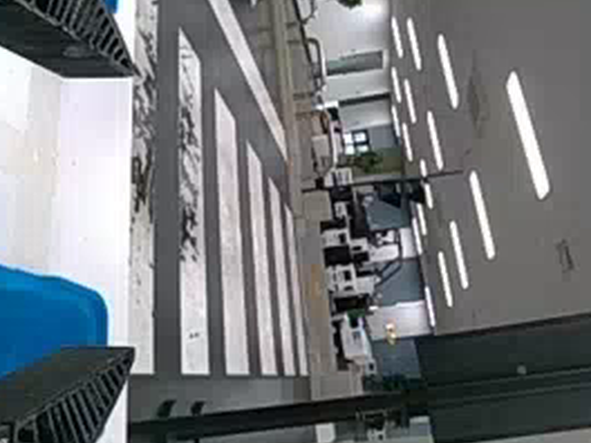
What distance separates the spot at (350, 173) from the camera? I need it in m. 7.970 m.
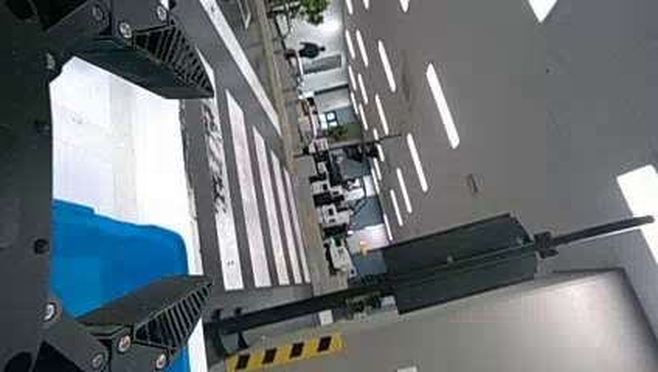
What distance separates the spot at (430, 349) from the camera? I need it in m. 2.167 m.
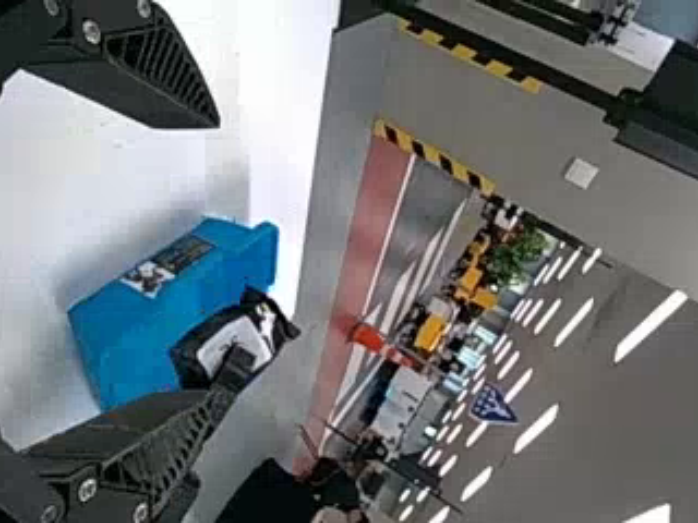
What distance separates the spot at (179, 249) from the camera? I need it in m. 0.509 m.
